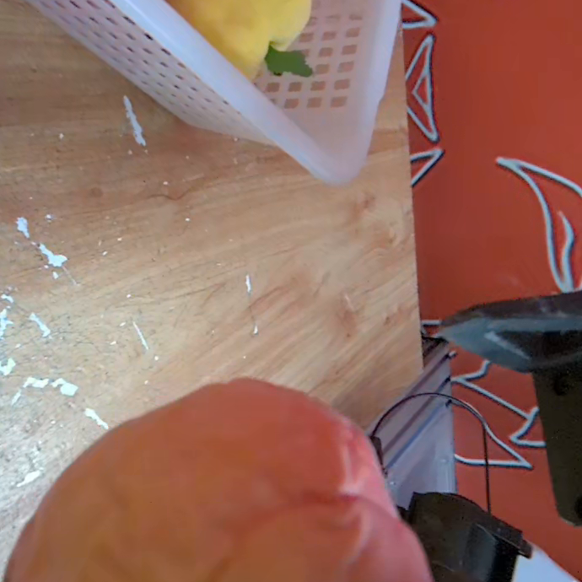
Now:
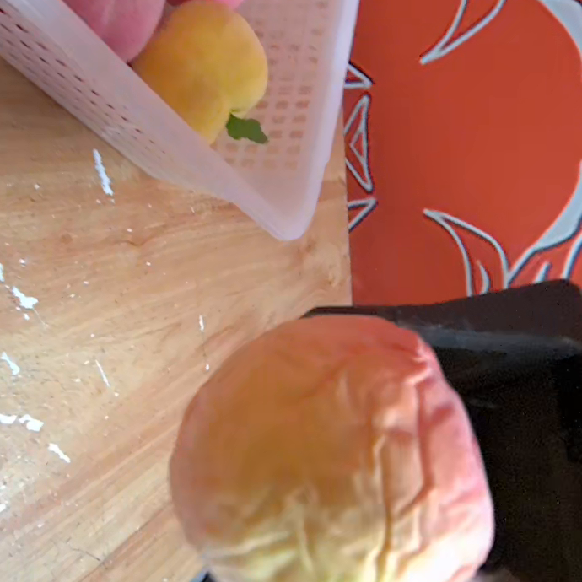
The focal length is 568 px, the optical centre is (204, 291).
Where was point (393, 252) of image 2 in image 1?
[462, 206]
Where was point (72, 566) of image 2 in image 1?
hidden
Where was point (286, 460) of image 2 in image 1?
moved
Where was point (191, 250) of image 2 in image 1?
[235, 205]
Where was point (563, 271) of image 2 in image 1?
out of view
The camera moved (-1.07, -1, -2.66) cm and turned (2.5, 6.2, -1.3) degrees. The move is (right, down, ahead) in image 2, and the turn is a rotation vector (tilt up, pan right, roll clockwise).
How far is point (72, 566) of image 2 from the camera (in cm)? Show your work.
Same point in image 1: hidden, so can't triangulate
Depth by eye ≈ 33.9 cm
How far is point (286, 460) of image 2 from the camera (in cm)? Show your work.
Same point in image 1: it moved, so can't triangulate
Depth by eye ≈ 11.6 cm
